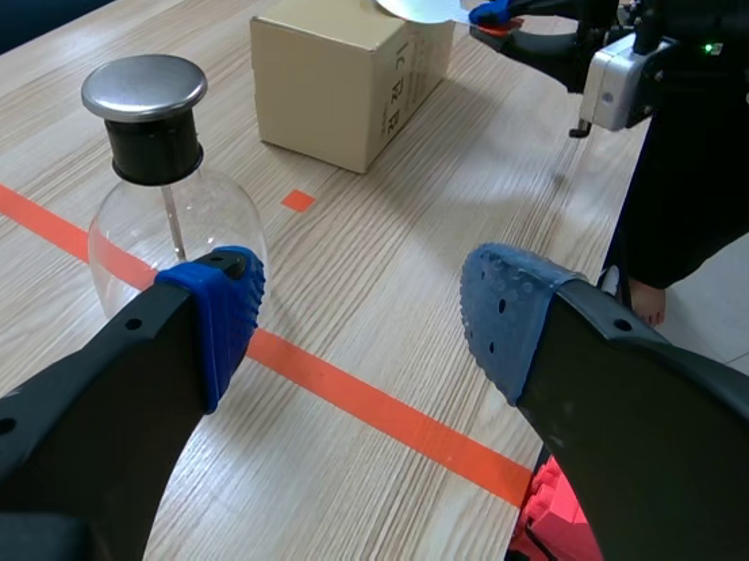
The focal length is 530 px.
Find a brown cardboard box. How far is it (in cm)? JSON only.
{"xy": [345, 70], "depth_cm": 35.8}
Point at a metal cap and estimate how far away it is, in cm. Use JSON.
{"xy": [149, 87], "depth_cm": 21.2}
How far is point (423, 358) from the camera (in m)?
0.303
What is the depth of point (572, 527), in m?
0.217
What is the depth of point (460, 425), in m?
0.276
